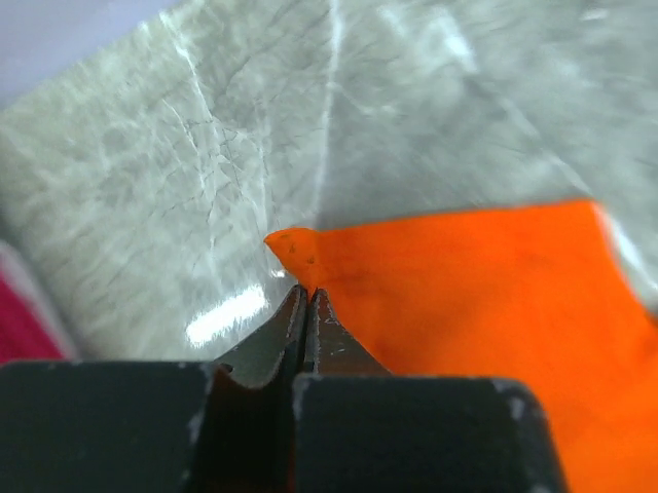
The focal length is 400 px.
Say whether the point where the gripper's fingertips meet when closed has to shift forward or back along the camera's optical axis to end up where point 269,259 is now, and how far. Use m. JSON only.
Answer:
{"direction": "forward", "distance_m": 0.023}

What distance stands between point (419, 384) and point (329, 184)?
0.14 meters

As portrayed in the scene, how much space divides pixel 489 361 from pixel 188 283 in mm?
132

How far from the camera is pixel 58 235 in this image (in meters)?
0.17

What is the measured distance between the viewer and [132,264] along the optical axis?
0.17m

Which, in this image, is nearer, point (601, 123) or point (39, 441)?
point (39, 441)

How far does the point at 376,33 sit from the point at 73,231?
15.5cm

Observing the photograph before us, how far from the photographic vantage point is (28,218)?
0.17 metres

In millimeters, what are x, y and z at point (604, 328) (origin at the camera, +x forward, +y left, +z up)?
(168, -117, -33)

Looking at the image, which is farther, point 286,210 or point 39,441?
point 286,210

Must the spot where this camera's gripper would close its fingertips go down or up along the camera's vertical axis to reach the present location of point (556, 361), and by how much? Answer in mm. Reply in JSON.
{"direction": "down", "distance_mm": 30}

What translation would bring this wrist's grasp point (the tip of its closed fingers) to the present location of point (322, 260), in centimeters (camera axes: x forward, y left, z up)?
(2.3, -0.4, 1.3)

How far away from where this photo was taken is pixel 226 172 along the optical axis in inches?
6.72

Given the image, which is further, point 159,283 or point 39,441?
point 159,283

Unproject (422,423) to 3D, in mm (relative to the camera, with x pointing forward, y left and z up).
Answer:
(31, -7, -14)

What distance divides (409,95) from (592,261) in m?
0.10

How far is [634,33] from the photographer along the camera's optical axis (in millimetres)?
171

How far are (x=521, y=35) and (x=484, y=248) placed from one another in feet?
0.30

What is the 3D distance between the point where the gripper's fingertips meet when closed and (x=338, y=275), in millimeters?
26

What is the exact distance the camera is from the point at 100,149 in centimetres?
17.0

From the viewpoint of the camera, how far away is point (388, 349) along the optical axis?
170 millimetres

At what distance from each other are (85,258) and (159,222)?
36 millimetres

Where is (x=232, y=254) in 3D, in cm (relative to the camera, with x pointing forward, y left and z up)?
(17.2, 4.0, -0.2)

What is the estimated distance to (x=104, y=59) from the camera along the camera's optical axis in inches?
6.66

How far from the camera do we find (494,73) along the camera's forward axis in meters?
0.17
